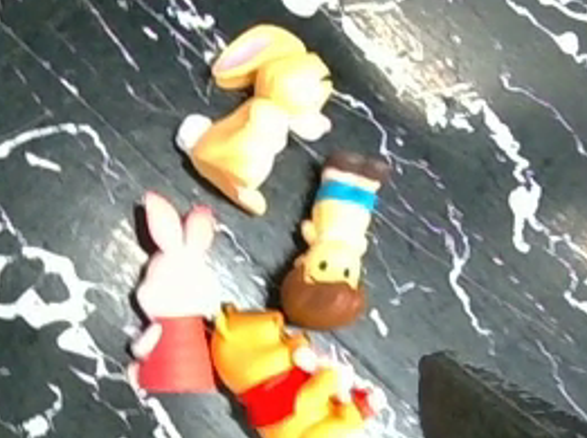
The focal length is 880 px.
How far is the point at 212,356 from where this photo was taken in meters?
0.25

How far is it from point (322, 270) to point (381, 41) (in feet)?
0.27

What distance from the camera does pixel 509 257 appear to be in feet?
0.96

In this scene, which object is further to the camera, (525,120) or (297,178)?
(525,120)

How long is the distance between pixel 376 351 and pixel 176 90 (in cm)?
10.2

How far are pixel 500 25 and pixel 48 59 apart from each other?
147mm

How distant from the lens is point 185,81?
10.60 inches

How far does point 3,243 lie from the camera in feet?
0.82

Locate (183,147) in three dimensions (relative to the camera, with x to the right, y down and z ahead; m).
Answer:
(-0.033, -0.021, 0.259)

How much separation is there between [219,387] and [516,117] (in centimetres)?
13.1

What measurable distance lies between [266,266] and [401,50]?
0.08 metres

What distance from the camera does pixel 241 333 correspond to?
245 millimetres

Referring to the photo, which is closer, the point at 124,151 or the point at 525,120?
the point at 124,151

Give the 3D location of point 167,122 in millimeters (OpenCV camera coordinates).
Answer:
(-39, -29, 266)

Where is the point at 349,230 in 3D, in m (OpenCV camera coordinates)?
(0.016, 0.003, 0.260)

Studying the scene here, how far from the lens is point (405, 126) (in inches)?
11.29

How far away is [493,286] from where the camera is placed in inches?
11.39

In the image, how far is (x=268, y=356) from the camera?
0.24 m

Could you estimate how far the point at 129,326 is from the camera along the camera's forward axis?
257mm

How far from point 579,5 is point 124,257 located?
17.4 centimetres
